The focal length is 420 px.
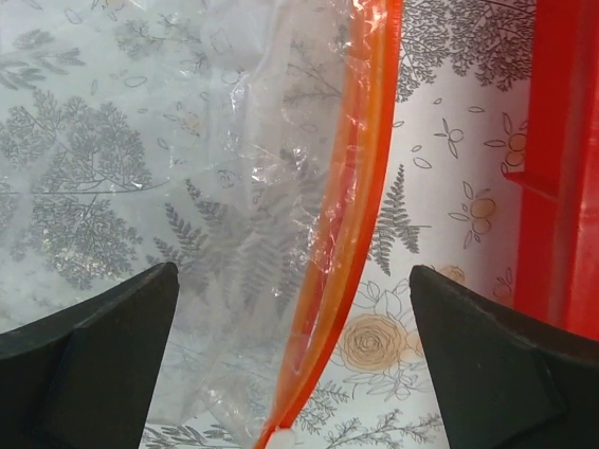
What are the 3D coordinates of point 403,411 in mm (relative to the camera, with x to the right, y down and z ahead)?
(65, 117, 259)

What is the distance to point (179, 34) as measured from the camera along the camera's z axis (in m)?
0.192

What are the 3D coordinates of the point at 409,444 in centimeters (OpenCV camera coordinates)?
(7.1, 14.2, 26.7)

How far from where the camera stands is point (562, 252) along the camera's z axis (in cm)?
14.7

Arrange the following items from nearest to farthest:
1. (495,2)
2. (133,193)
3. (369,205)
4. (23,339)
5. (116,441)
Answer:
(23,339) < (116,441) < (369,205) < (495,2) < (133,193)

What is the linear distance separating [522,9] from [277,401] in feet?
0.683

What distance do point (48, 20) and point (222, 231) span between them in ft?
0.422

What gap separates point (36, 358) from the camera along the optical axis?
6.9 centimetres

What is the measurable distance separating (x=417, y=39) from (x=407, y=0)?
0.68 inches

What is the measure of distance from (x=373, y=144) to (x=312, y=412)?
7.24 inches

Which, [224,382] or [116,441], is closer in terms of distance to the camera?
[116,441]

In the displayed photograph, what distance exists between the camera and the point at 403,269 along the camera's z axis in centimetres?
22.8

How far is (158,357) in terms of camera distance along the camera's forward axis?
0.426 ft

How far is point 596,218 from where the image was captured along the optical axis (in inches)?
5.37

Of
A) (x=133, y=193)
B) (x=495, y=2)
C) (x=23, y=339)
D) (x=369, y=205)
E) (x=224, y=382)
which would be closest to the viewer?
(x=23, y=339)

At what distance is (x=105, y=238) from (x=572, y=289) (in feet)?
0.714

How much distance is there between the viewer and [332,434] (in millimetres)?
265

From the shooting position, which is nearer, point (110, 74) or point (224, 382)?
point (110, 74)

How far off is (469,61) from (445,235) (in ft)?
0.284

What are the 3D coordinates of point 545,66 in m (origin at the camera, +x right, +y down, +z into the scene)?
(0.103, -0.066, 0.173)

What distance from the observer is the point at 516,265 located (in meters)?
0.221

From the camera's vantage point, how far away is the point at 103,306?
0.100 m
